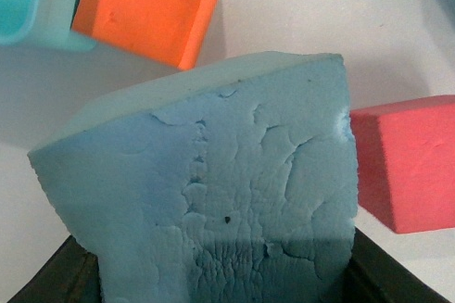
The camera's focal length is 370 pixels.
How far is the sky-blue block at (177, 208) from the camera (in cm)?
7.4
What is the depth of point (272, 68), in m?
0.07
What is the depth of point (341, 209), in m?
0.07
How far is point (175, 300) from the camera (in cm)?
7.5
